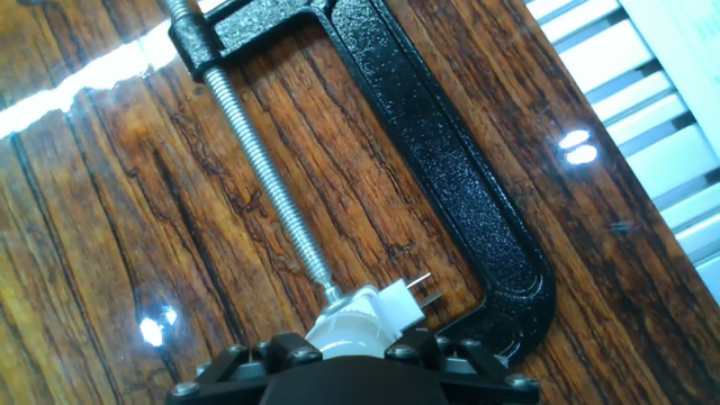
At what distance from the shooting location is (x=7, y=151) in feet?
1.214

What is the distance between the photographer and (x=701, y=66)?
12.74 inches

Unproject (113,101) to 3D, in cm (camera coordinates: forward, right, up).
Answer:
(36.4, -17.8, 6.8)

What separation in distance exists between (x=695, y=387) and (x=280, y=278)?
269 millimetres

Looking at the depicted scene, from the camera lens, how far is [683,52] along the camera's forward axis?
12.81 inches

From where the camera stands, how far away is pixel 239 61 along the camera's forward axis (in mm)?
347

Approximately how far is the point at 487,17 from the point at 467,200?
125 millimetres

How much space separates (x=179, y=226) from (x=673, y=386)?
33.5 centimetres

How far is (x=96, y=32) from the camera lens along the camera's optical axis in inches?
14.50

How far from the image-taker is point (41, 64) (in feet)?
1.219

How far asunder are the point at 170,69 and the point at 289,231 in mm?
148

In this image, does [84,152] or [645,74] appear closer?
[645,74]

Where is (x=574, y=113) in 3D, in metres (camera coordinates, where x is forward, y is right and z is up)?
(0.330, 0.136, 0.055)

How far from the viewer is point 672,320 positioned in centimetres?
31.6

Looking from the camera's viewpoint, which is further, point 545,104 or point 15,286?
point 15,286

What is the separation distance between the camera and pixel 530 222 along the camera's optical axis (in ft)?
1.079
